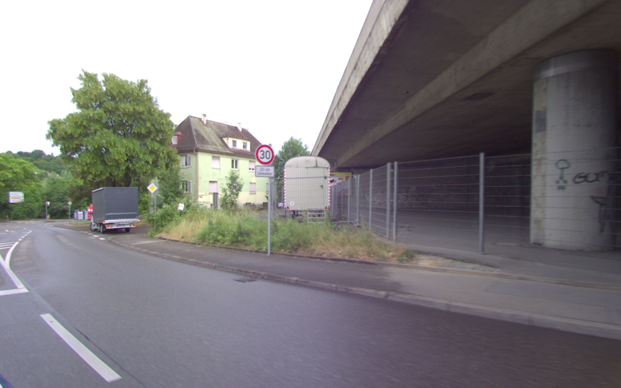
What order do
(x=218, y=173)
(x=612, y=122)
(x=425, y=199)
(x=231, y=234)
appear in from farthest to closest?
(x=218, y=173)
(x=425, y=199)
(x=231, y=234)
(x=612, y=122)

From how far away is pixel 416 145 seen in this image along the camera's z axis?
25169 mm

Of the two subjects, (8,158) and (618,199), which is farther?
(8,158)

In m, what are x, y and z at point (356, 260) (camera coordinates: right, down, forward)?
(1.08, 1.55, 8.77)

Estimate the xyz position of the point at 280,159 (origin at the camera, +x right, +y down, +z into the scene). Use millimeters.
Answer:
(-4198, -4728, 51218)

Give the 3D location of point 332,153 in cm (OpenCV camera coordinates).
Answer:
(221, -391, 3680)

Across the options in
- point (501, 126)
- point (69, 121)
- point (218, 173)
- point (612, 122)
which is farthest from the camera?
point (218, 173)

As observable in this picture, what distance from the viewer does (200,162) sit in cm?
4051

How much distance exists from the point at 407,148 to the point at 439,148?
2.29 meters

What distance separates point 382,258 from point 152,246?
401 inches

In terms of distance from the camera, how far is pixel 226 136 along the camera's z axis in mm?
48108

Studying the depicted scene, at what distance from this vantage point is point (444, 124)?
17.6m

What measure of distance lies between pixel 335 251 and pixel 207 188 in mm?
34434

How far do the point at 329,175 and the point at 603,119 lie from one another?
10.3 meters

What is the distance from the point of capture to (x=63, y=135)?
1104 inches

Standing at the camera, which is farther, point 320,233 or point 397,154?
point 397,154

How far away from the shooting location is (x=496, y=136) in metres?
21.6

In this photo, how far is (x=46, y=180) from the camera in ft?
248

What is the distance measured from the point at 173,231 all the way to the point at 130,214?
412 inches

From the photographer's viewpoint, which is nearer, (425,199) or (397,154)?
(397,154)

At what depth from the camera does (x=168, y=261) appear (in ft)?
36.2

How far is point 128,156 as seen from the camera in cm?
3511

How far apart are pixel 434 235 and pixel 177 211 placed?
13.7 metres
